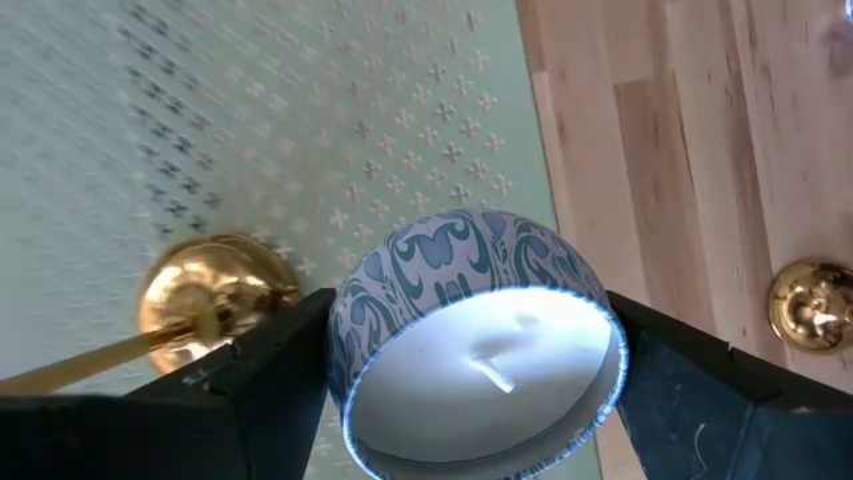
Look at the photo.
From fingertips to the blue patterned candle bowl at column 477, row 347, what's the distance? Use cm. around 2.0cm
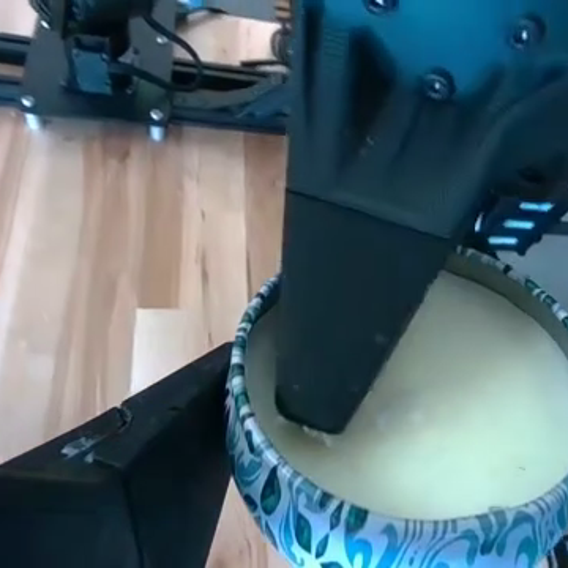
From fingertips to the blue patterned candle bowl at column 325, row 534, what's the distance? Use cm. around 4.0cm
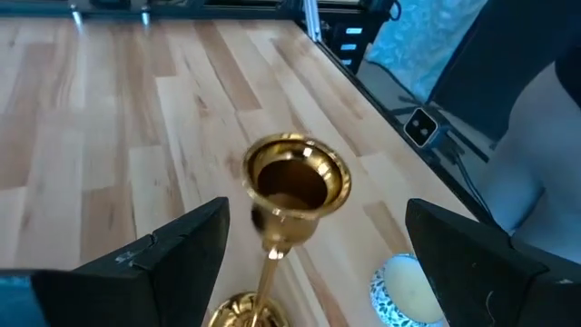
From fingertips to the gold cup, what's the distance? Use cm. around 2.4cm
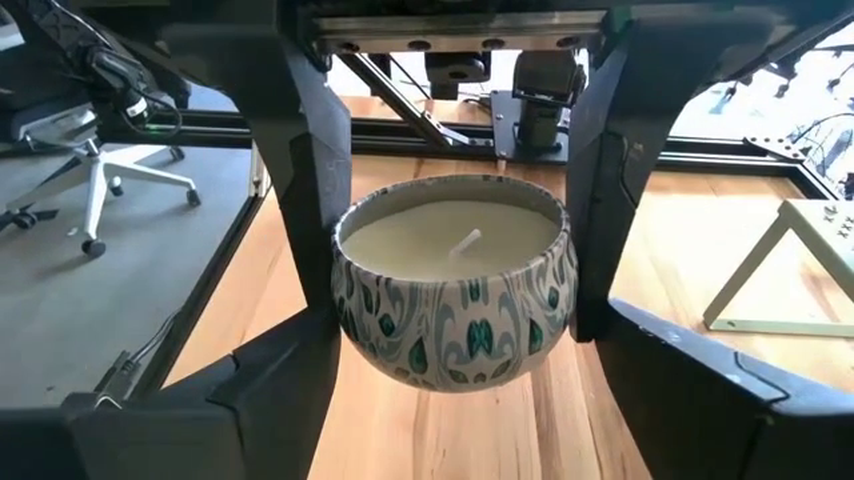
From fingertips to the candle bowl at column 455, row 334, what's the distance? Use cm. around 2.3cm
